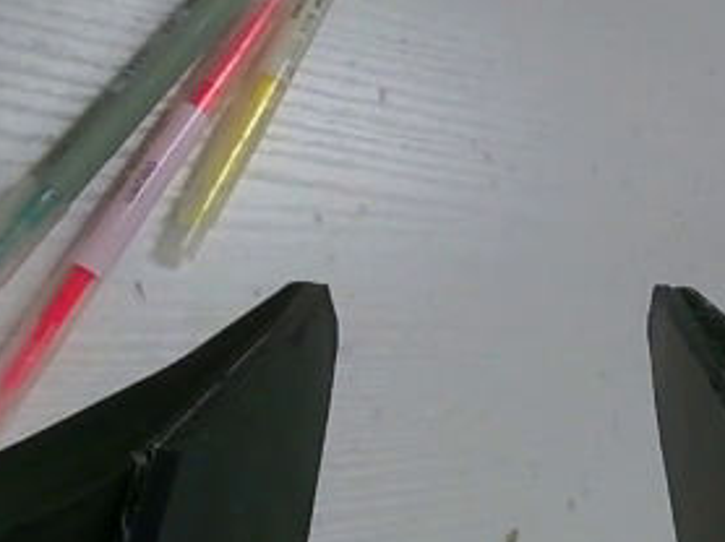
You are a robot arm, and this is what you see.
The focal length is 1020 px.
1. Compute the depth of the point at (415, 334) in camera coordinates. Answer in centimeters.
The camera is 29.6 centimeters from the point at (415, 334).
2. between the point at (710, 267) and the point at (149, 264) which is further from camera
The point at (710, 267).
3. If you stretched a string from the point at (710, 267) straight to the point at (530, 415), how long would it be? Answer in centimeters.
I'd say 9.8 centimeters.
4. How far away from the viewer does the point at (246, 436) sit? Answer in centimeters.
Maybe 10.8 centimeters.
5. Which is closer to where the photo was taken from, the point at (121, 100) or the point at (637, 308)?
The point at (121, 100) is closer.
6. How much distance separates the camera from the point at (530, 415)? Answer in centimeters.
Roughly 31.4 centimeters from the viewpoint.
